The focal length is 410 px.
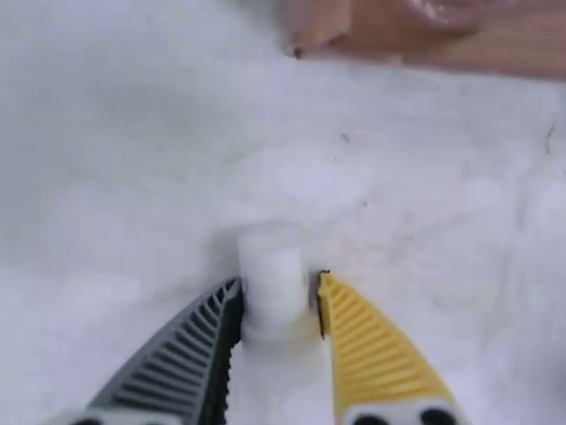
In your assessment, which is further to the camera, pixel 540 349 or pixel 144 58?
pixel 540 349

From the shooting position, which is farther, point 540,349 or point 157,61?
point 540,349

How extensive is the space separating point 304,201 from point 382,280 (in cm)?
4.0

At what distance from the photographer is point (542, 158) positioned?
0.127 meters

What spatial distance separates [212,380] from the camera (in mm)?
87

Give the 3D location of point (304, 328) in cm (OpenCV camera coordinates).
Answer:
(0.6, 3.4, 11.8)

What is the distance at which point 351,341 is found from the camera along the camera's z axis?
0.323ft

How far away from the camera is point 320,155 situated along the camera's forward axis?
12.2 cm

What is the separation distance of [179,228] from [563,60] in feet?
0.407

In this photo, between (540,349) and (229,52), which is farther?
(540,349)

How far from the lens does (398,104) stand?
11.8 cm

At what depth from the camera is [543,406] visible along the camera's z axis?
0.160 meters

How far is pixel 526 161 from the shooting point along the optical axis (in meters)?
0.127

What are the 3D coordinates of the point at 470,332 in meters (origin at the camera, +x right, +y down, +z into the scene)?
(0.068, 0.043, 0.147)

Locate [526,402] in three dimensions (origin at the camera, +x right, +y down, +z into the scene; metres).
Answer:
(0.095, 0.074, 0.158)

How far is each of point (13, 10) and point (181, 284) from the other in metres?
0.087

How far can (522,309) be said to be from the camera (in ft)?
0.475

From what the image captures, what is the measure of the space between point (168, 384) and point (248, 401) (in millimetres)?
56

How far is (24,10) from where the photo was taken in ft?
0.335

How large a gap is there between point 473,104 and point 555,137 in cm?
2.9

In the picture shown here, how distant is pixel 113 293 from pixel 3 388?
2.04 inches
